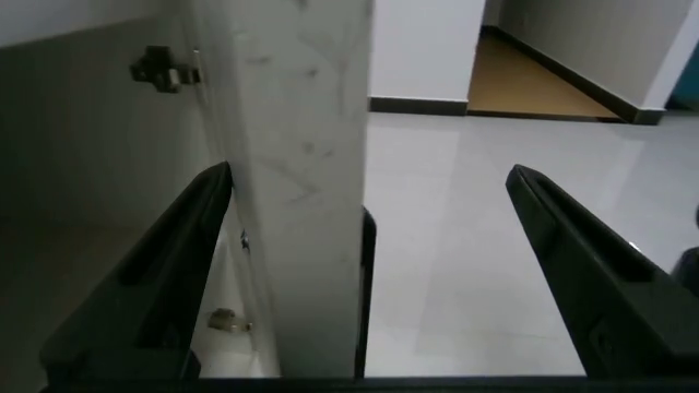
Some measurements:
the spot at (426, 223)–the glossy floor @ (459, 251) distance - 0.141 m
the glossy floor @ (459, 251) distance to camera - 1.024 m
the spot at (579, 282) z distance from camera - 0.090 m
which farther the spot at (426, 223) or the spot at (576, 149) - The spot at (576, 149)
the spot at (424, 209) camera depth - 1.175 m
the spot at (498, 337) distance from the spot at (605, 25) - 1.996 m
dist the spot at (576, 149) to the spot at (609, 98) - 0.601 m
